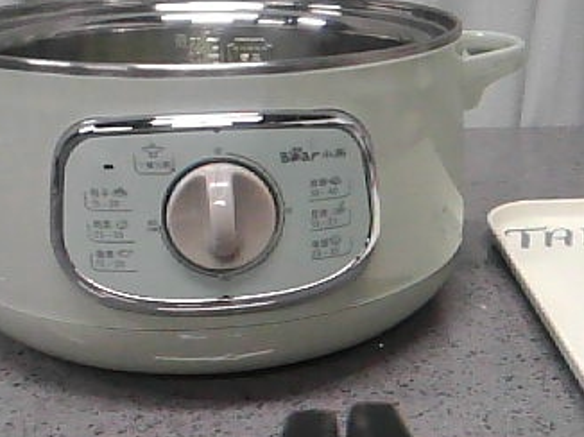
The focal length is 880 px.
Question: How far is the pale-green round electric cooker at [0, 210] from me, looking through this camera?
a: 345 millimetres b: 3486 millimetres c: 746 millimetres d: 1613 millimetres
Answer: a

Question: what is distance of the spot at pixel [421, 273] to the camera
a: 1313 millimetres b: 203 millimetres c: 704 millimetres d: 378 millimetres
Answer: d

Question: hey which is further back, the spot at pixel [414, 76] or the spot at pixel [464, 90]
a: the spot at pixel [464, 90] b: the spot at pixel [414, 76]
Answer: a

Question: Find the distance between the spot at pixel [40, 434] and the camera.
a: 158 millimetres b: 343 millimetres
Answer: b

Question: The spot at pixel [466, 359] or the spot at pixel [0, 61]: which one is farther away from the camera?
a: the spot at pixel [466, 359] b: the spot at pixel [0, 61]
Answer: a

